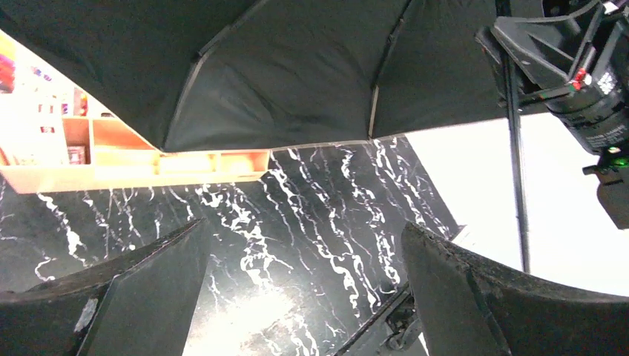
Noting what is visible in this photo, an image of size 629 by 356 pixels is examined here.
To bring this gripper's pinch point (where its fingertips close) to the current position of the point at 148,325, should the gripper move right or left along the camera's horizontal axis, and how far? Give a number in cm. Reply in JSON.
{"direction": "left", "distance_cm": 4.3}

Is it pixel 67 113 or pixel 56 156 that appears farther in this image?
pixel 67 113

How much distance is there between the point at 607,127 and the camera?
31.1 centimetres

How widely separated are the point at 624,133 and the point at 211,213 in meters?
0.513

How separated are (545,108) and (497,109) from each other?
4.3 centimetres

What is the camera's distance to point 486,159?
0.725m

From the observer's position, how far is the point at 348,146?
0.704 m

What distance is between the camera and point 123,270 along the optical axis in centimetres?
8.1

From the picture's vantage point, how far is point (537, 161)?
0.653 meters

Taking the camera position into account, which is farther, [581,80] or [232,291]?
[232,291]

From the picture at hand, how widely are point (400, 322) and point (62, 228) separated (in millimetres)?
569

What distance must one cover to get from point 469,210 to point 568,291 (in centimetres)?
82.8

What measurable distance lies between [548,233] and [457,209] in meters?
0.196

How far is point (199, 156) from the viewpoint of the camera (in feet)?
1.649

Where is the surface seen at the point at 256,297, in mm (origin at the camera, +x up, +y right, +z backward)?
(-181, -82, -499)

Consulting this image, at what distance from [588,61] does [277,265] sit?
46.1 cm

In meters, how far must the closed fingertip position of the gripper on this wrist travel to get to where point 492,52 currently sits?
0.246

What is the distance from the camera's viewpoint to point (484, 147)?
717mm

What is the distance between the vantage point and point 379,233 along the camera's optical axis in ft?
2.193

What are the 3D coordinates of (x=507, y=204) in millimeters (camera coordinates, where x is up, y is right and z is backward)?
(-54, 460, -735)

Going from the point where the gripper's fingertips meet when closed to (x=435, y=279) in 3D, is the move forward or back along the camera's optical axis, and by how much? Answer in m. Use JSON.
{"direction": "back", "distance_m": 0.047}

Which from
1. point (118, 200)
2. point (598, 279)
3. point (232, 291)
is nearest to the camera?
point (118, 200)

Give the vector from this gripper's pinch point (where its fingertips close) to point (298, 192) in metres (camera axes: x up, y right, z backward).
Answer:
(-0.003, -0.017, -0.452)

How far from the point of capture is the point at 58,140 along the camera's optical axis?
0.345 m

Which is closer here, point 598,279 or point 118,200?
point 118,200

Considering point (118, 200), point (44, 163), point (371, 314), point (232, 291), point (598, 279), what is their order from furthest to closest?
1. point (598, 279)
2. point (371, 314)
3. point (232, 291)
4. point (118, 200)
5. point (44, 163)

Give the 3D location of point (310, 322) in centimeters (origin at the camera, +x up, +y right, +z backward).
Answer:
(-23.4, 0.3, -53.0)
